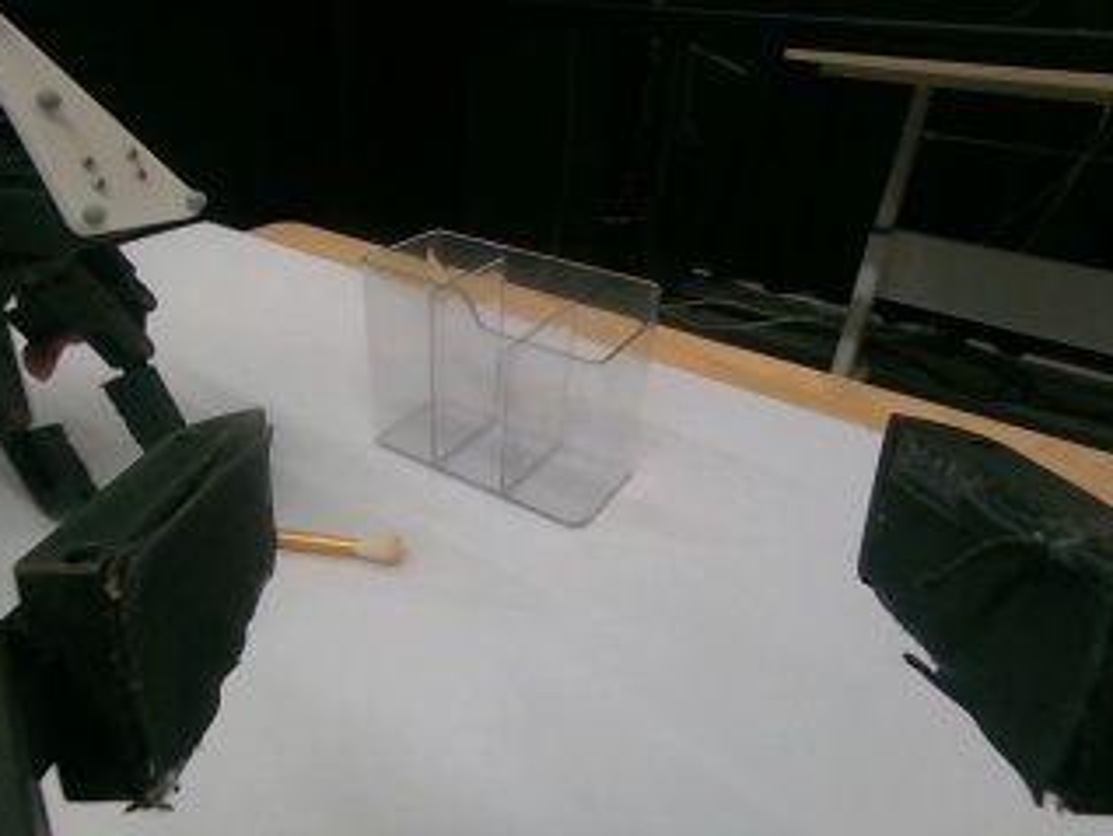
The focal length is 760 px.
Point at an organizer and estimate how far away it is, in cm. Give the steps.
Location: (474, 404)
Edges: (371, 343), (639, 410)
Size in the image = sqrt((639 - 371)**2 + (410 - 343)**2) = 276 px
Physical size ~ 13.2 cm
Depth = focal length * physical size / size in the image = 760 * 13.2 / 276 = 36.3 cm
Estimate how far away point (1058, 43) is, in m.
0.840
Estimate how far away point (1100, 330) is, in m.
1.384
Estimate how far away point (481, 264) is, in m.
0.381
